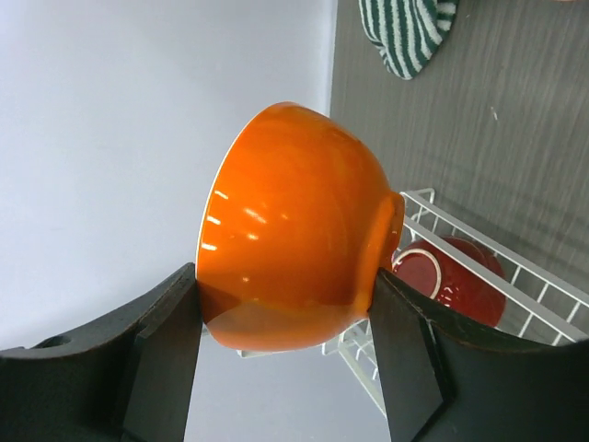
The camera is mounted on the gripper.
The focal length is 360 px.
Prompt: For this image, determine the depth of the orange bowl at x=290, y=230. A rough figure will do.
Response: 122 millimeters

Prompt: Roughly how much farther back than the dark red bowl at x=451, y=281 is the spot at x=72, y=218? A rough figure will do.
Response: 264 millimeters

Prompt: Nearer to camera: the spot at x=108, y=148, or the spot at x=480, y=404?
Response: The spot at x=480, y=404

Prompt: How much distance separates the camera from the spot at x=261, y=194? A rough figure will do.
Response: 122 millimeters

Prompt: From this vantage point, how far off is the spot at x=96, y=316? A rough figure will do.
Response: 667 millimeters

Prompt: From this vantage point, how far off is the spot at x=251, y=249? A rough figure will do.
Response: 121 millimeters

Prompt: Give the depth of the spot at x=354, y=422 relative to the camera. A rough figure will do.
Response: 592 millimeters

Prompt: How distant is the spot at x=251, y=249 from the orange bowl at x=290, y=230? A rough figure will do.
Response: 14 millimeters

